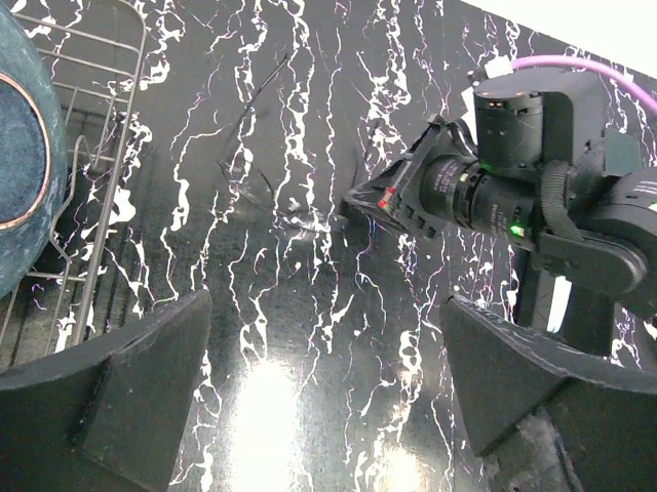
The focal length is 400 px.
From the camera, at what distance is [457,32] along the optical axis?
0.577 meters

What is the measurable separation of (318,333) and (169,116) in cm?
26.3

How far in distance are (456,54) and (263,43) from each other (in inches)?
11.02

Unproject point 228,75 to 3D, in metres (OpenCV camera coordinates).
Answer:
(-0.111, -0.190, 0.433)

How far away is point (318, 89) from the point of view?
46.9 cm

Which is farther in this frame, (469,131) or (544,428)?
(469,131)

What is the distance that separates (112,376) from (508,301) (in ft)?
1.573

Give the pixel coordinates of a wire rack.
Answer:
(98, 154)

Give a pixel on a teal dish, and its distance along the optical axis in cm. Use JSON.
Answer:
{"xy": [21, 154], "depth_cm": 25.9}

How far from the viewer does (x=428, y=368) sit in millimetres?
424

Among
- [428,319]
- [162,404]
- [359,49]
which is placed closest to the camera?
[162,404]

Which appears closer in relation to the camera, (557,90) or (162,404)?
(162,404)

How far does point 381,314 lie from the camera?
0.422 meters

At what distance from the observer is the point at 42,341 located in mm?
315

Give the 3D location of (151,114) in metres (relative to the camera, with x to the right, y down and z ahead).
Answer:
(-0.176, -0.134, 0.393)

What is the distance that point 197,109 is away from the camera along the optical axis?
411 millimetres

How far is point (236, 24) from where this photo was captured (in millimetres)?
454

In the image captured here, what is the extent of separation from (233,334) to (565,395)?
1.069ft

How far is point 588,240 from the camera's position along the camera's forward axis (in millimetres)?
235
